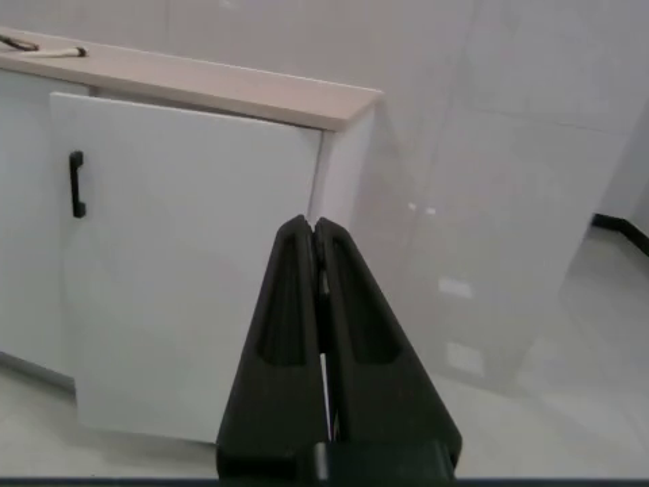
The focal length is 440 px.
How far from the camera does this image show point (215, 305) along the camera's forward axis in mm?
752

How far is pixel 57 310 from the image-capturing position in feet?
2.94

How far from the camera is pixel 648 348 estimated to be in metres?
1.54

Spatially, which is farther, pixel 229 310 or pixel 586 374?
pixel 586 374

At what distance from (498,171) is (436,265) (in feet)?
1.03

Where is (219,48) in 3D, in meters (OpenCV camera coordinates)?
(-0.292, -0.544, 1.206)

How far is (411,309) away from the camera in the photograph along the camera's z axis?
139.9cm

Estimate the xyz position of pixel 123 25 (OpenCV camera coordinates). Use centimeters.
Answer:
(-59.0, -64.4, 124.3)

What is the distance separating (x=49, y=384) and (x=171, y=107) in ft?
2.51

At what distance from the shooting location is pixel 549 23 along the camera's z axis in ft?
3.37

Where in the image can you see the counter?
(256, 92)

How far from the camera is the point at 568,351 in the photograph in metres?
1.46

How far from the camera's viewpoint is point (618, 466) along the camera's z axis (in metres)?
1.10

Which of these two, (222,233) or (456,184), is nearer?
(222,233)

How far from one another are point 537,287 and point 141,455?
109.3 centimetres

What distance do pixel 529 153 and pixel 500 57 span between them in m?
0.24

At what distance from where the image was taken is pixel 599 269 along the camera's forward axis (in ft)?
6.51
